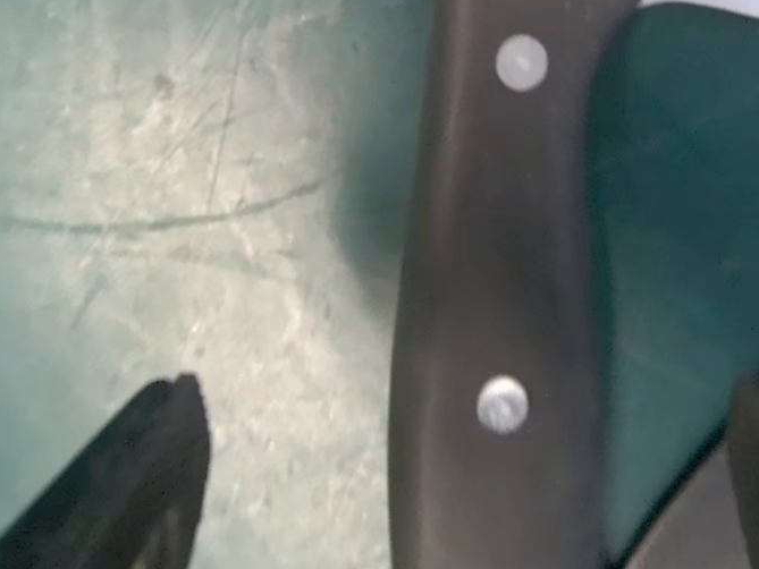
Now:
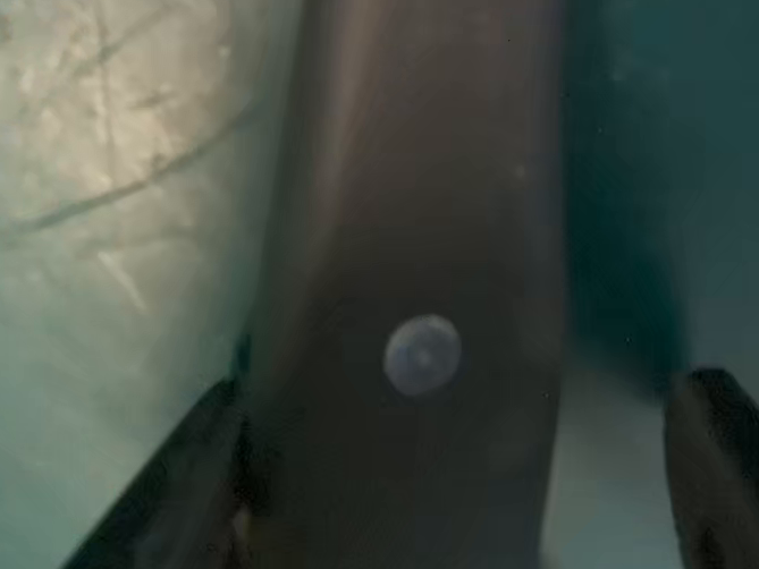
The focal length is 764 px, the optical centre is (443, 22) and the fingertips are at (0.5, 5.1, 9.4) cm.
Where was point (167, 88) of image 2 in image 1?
[259, 155]
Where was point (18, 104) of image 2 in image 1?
[163, 141]
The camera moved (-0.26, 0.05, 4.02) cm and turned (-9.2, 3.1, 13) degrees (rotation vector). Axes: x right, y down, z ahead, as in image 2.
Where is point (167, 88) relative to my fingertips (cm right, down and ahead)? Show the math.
Same point in image 1: (259, 155)
Lens distortion: small
Corrected for the turn = (259, 155) rotated by (9.2, -3.1, -13) degrees = (240, 75)
Parallax in x = 240 - 167 = 73 px
Pixels from centre = 240 - 443 = -203 px
Depth = (focal length · move right - pixels from centre · move ahead) / parallax = (764 · (-0.26) - (-203) · 4.02) / 73 = (-198.64 - (-816.06)) / 73 = 617.42 / 73 = 8.5 cm
Right of the camera = (x - centre x) · depth / focal length = (167 - 443) · 8.5 / 764 = -3.1 cm
Down from the camera = (y - centre y) · depth / focal length = (88 - 22) · 8.5 / 764 = 0.7 cm
From the fingertips = (right, down, depth) - fingertips = (-3.1, 0.7, 8.5) - (0.5, 5.1, 9.4) = (-3.6, -4.4, -0.9) cm
Between the fingers? no
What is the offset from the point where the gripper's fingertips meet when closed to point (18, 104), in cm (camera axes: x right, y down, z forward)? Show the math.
Same point in image 1: (163, 141)
Lens distortion: small
Corrected for the turn = (163, 141) rotated by (9.2, -3.1, -13) degrees = (142, 84)
Parallax in x = 142 - 18 = 124 px
Pixels from centre = 142 - 443 = -301 px
Depth = (focal length · move right - pixels from centre · move ahead) / parallax = (764 · (-0.26) - (-301) · 4.02) / 124 = (-198.64 - (-1210.02)) / 124 = 1011.38 / 124 = 8.2 cm
Right of the camera = (x - centre x) · depth / focal length = (18 - 443) · 8.2 / 764 = -4.6 cm
Down from the camera = (y - centre y) · depth / focal length = (104 - 22) · 8.2 / 764 = 0.9 cm
From the fingertips = (right, down, depth) - fingertips = (-4.6, 0.9, 8.2) - (0.5, 5.1, 9.4) = (-5.1, -4.2, -1.2) cm
Between the fingers? no
